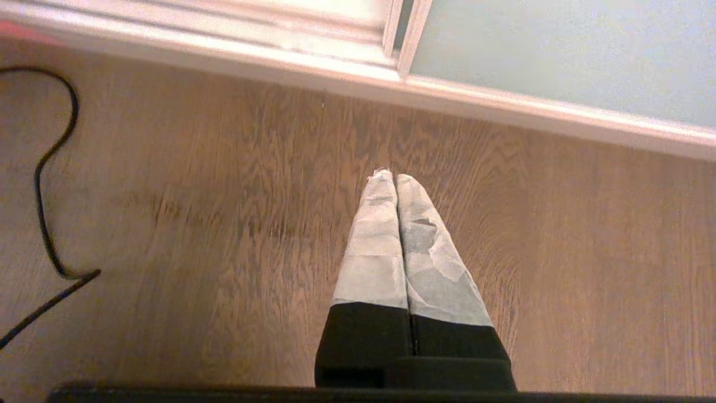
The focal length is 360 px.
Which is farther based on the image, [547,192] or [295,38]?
[547,192]

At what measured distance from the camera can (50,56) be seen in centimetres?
67.7

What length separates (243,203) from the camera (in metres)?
0.66

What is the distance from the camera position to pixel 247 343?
24.39 inches

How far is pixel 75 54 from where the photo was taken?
681mm

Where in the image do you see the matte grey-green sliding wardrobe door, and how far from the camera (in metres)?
(559, 51), 0.501 metres

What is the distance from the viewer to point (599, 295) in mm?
675

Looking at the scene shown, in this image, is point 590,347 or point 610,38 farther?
point 590,347

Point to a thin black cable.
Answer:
(37, 181)

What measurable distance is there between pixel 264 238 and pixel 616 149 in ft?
2.35

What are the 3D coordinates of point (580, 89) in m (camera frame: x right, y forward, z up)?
(0.353, 0.580, 0.182)

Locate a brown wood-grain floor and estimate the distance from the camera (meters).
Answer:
(223, 223), 0.649 meters

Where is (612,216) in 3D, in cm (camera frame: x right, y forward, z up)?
(49.0, 70.3, -2.7)

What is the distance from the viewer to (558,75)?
55.6cm

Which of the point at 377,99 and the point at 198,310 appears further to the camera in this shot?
the point at 377,99

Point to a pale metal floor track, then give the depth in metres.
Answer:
(313,59), 0.633 metres

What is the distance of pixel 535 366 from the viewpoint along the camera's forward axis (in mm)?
645

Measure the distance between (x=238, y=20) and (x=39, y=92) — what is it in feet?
1.32

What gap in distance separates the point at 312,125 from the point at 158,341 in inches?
18.44

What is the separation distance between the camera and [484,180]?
0.69 m

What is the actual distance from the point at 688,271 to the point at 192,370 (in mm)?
938
